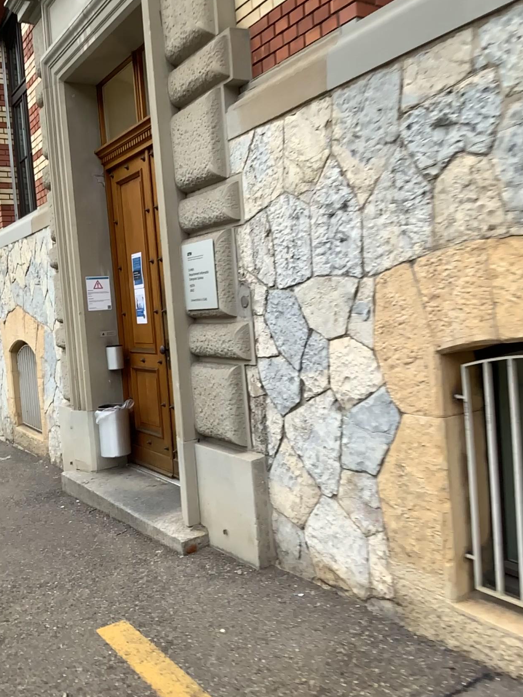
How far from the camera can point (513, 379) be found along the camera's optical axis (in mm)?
3104

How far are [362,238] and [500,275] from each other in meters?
0.73

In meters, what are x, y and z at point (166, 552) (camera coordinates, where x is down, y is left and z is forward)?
(1.25, 0.58, 4.18)

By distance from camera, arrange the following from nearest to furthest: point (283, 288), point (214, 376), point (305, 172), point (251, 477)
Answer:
point (305, 172), point (283, 288), point (251, 477), point (214, 376)

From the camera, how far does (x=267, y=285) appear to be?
3524 mm

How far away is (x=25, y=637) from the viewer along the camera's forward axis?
10.6 feet

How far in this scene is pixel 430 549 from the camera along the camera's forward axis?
8.94 feet

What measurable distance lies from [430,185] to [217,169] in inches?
62.7

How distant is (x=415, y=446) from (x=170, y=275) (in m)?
1.93

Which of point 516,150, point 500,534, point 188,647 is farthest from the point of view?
point 188,647

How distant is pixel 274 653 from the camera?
2.82 meters

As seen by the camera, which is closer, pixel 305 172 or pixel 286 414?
pixel 305 172

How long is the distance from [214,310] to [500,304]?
77.6 inches

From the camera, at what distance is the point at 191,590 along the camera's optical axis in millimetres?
3552

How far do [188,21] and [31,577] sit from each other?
3358 millimetres

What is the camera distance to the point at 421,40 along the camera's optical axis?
247 centimetres

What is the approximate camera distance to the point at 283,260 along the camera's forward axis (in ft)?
11.1

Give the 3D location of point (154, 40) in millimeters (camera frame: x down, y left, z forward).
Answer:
(-1882, 655, 4023)

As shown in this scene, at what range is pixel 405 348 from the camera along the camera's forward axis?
8.93 feet

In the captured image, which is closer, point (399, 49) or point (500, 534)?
point (399, 49)

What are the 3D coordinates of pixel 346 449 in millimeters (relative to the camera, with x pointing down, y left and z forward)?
(465, -392, 3118)

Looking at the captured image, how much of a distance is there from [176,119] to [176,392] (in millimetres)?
1671

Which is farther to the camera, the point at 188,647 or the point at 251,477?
the point at 251,477
